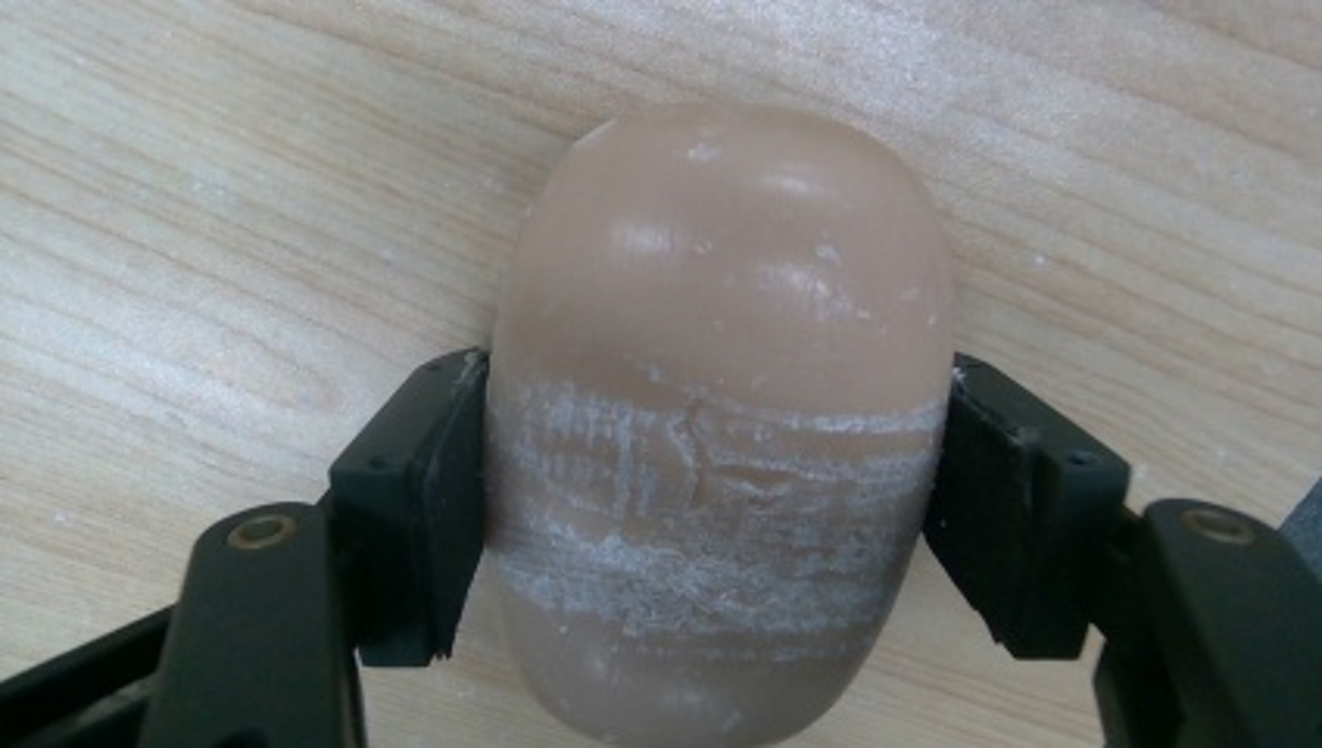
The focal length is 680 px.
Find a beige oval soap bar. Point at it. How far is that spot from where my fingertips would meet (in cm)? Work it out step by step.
Where the fingertips would meet: pixel (712, 425), depth ≈ 11.2 cm
Beige oval soap bar: pixel (721, 350), depth ≈ 7.0 cm
Forward = object depth - fingertip depth = 7.0 - 11.2 = -4.2 cm
Right of the fingertips ≈ -0.3 cm
Down from the fingertips ≈ -1.1 cm
Total distance = √(forward² + right² + down²) = √((-4.2)² + (-0.3)² + (-1.1)²) = 4.4 cm
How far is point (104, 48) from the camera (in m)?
0.086
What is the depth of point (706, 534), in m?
0.076
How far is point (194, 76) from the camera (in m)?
0.087
